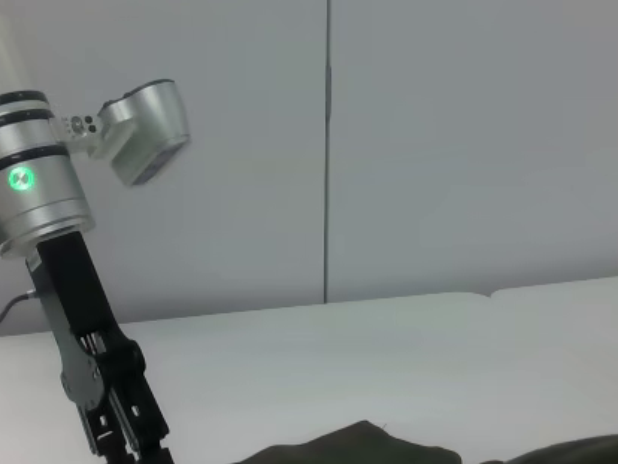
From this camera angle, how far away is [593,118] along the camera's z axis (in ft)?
3.07

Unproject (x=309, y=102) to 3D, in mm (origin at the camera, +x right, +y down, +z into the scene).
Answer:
(1, -121, 840)

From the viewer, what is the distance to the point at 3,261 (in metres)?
0.82

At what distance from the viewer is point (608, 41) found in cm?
91.5

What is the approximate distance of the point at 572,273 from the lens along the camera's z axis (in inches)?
38.50

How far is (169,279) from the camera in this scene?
0.85 meters

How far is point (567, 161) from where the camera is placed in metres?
0.94

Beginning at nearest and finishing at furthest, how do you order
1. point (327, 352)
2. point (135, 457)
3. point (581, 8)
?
point (135, 457)
point (327, 352)
point (581, 8)

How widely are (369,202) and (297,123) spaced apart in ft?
0.36

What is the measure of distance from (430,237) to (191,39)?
1.026 feet

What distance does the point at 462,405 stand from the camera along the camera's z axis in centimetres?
66.7

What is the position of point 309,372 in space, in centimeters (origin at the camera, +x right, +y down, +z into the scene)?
(0.1, 11.2, 72.1)

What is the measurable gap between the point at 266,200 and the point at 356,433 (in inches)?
11.65

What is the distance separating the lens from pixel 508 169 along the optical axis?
36.30 inches

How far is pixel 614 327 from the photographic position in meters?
0.82

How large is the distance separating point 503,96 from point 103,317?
0.52 metres

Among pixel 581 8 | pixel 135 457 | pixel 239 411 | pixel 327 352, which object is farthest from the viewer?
pixel 581 8

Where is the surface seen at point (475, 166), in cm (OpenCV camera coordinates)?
(16.7, -6.6, 91.0)

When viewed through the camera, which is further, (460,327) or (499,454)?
(460,327)

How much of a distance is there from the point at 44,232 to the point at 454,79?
0.49 m

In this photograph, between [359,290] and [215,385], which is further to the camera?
[359,290]

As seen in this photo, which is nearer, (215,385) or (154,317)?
(215,385)

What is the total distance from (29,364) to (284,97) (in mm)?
324
